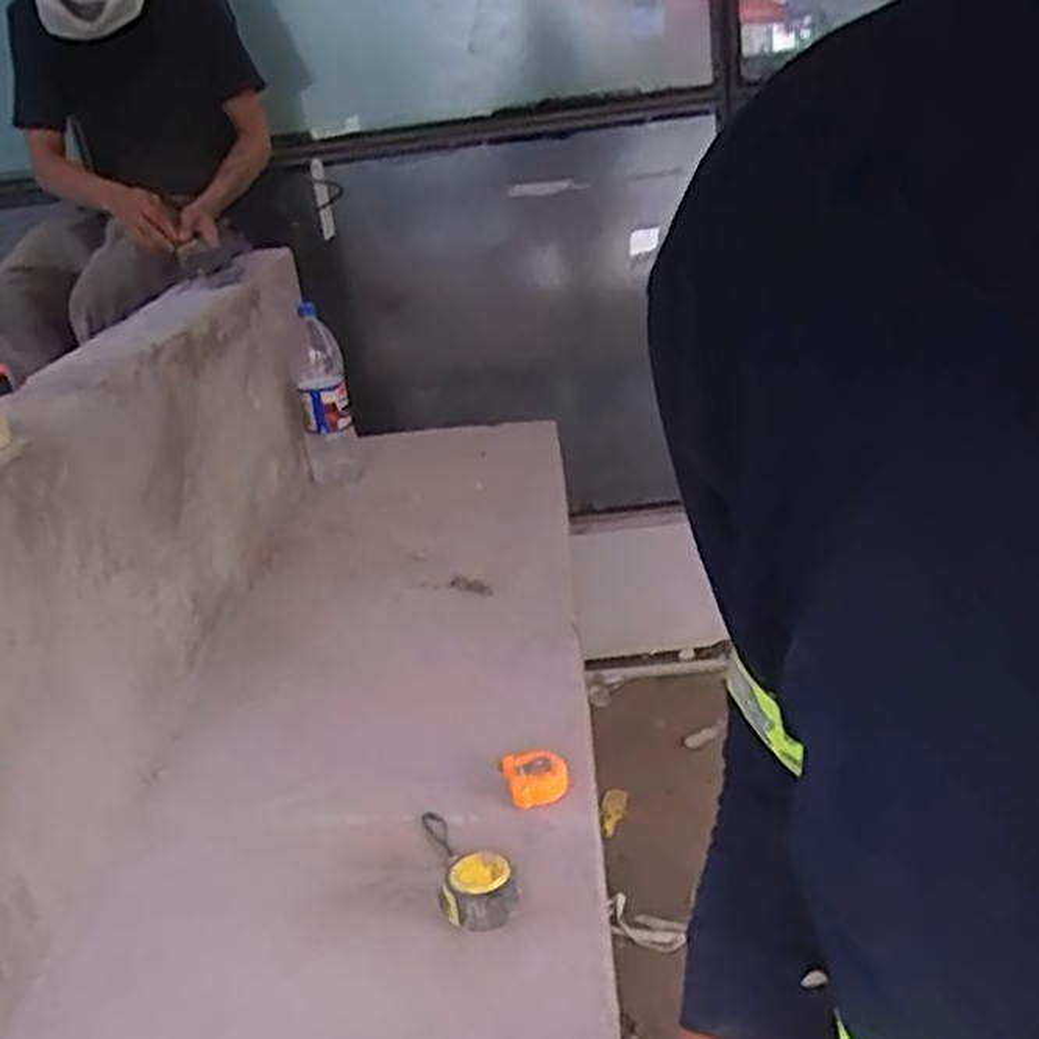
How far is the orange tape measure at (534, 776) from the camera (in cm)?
97.3
